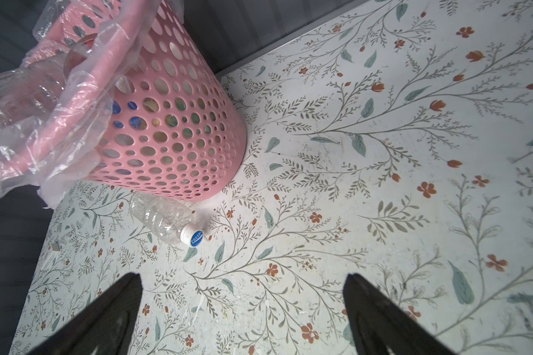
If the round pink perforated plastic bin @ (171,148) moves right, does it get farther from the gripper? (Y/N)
N
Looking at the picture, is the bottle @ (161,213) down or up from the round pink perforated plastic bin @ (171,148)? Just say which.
Down
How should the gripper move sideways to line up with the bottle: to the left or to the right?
Left
